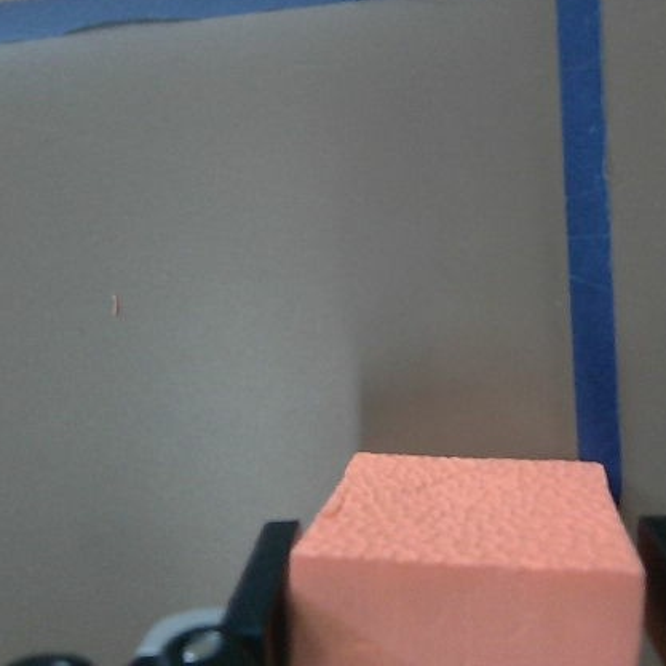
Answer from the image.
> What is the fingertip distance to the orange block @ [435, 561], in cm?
Around 4.1 centimeters
